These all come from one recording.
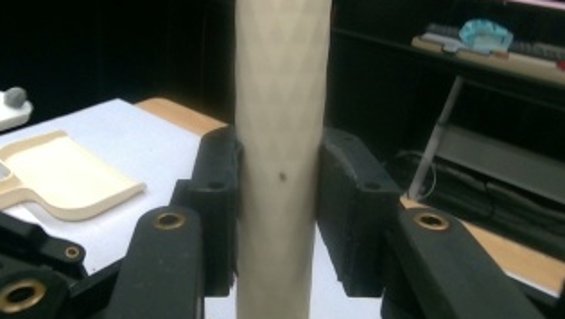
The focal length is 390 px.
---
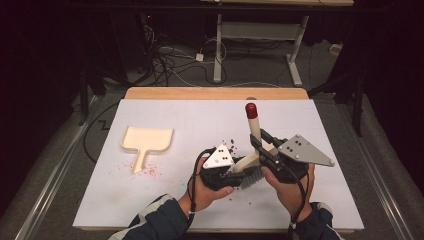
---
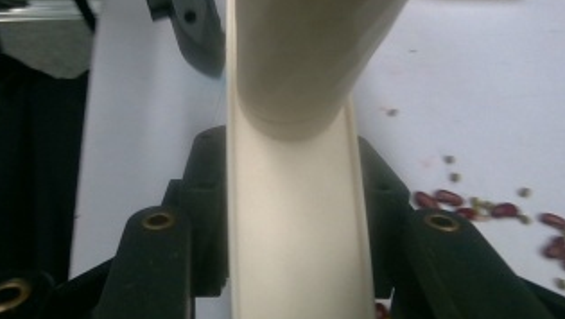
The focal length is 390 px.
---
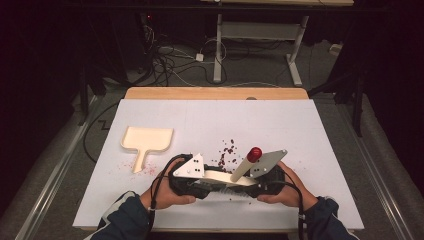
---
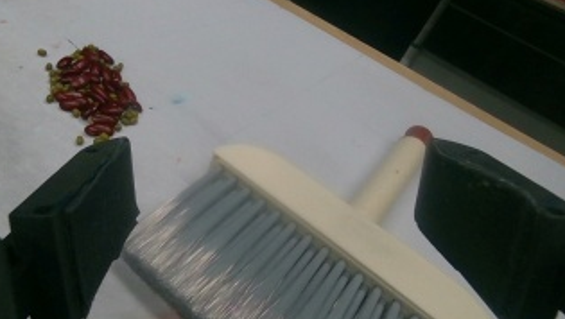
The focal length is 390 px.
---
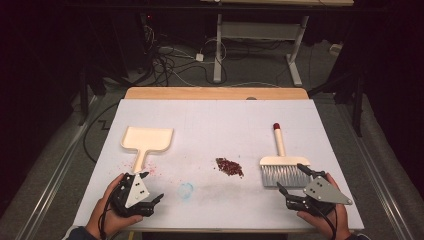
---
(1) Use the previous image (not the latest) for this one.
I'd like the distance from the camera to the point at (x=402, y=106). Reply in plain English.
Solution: It's roughly 0.39 m from the lens.
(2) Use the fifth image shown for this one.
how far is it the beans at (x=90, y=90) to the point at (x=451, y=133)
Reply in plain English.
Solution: The distance is about 0.32 m.
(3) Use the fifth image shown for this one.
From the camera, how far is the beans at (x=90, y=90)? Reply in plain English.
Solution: 0.23 m or so.
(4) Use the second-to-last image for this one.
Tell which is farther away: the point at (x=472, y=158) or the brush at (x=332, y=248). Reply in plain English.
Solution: The brush at (x=332, y=248) is further.
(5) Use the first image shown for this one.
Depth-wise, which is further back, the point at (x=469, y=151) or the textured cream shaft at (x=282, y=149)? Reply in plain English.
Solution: Looks like the point at (x=469, y=151).
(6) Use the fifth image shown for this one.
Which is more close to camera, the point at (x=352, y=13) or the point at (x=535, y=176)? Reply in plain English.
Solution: It's the point at (x=535, y=176).
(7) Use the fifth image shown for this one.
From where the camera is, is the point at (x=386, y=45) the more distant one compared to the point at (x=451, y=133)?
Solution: yes
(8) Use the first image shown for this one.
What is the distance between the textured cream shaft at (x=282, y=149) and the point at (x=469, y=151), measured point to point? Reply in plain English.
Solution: Around 1.72 m, point to point.
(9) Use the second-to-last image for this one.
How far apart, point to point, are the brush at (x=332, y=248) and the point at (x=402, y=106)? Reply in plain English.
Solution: About 0.24 m apart.
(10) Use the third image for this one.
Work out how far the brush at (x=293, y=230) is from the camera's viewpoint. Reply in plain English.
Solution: Looks like 0.08 m.
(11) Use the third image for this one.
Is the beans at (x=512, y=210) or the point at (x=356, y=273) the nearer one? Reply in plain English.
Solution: The nearer one is the point at (x=356, y=273).
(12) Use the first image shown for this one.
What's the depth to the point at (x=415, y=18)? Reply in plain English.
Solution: Around 1.55 m.
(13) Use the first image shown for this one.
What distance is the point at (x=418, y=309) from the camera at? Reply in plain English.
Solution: 0.07 m or so.
